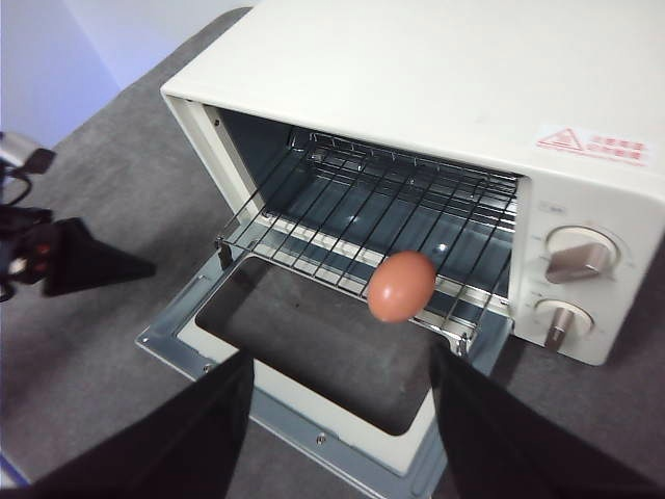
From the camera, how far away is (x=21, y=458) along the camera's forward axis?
0.425 meters

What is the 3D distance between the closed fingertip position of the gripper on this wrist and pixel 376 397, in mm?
283

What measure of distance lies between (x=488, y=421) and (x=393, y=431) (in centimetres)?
30.8

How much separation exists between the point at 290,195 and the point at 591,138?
13.01 inches

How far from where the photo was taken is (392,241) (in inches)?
18.13

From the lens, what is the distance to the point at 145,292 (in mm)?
519

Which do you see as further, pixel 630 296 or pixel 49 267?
pixel 49 267

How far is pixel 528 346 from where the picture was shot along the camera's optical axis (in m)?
0.388

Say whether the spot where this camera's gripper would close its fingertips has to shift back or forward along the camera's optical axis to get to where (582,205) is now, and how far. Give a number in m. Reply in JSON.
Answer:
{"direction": "forward", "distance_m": 0.112}

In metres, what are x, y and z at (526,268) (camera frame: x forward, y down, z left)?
(0.298, 0.013, -0.118)

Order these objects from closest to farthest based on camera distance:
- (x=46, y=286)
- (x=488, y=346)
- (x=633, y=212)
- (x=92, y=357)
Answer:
(x=633, y=212), (x=488, y=346), (x=46, y=286), (x=92, y=357)

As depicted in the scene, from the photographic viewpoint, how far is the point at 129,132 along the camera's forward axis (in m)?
0.734

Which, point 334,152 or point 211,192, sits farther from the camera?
point 211,192

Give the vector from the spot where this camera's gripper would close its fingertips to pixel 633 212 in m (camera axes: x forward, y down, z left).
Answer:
(0.099, -0.046, -0.137)

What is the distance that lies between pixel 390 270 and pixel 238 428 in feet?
0.847

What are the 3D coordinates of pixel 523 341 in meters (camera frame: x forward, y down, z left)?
(0.392, 0.078, -0.152)

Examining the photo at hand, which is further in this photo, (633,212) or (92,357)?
(92,357)

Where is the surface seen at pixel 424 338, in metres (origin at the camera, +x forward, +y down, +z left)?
(0.412, 0.080, -0.074)

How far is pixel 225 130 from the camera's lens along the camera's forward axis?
15.61 inches

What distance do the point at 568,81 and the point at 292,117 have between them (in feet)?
0.553

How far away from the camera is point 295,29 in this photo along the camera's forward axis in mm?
384

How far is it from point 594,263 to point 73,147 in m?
0.765

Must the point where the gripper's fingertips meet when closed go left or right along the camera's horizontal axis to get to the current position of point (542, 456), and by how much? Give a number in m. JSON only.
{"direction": "right", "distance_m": 0.030}

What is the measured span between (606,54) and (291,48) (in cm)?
21.9

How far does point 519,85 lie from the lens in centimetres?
27.8

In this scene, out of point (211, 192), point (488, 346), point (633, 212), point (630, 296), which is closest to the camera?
point (633, 212)

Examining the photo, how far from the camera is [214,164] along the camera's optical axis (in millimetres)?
427
